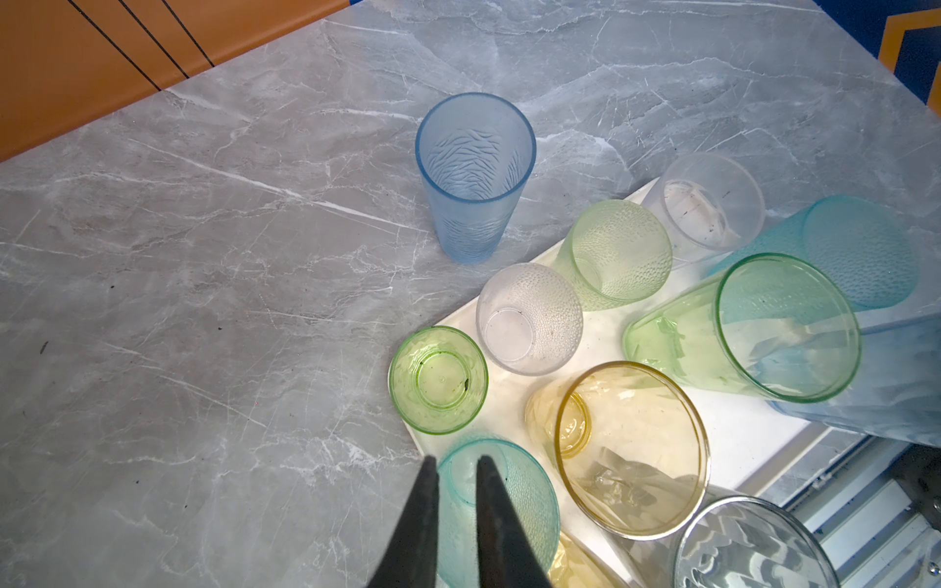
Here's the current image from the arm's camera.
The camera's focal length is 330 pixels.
When laying out callouts, which side of the dimpled teal tumbler at (527, 482), left or right, is farther from the gripper?
Right.
If this image were rotated 180 degrees, which side of the gripper would the dimpled teal tumbler at (527, 482) be on, left or right?
Left.
